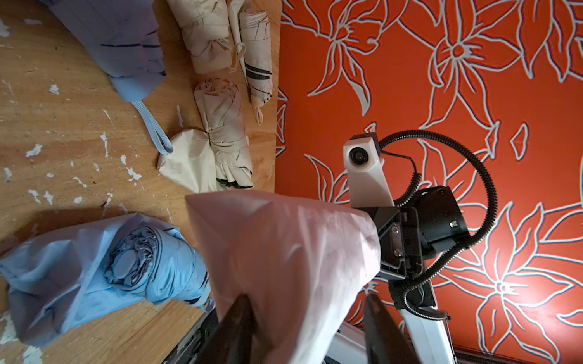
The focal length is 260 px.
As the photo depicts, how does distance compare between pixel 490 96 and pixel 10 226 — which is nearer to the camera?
pixel 10 226

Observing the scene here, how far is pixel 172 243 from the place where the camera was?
0.912ft

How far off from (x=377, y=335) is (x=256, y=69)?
1.527 feet

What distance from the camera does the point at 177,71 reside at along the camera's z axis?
0.320m

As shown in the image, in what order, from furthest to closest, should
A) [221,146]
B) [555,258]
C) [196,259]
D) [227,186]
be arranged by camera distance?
[555,258], [227,186], [221,146], [196,259]

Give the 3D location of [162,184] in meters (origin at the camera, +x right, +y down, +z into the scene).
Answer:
(-0.153, 0.002, 0.324)

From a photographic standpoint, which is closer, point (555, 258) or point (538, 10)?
point (538, 10)

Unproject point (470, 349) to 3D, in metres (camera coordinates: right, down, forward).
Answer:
(0.513, 0.446, 0.751)

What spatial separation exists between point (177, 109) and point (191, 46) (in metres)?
0.074

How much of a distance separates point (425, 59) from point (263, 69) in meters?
0.446

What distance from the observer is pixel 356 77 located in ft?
2.277

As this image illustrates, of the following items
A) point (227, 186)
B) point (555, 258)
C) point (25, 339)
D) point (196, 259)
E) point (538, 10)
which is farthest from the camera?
point (555, 258)

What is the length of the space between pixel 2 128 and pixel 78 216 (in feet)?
0.270

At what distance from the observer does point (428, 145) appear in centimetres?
67.5

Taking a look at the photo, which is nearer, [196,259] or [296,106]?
[196,259]

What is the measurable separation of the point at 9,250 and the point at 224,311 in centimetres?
19.5

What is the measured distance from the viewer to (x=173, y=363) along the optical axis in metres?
0.395

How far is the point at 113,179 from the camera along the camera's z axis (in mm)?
261

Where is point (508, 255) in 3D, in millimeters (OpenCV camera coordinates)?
(576, 182, 671)

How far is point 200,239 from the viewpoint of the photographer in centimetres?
10.5

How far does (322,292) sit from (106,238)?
21.7 cm

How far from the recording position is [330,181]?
0.770 m

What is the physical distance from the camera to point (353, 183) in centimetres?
30.5
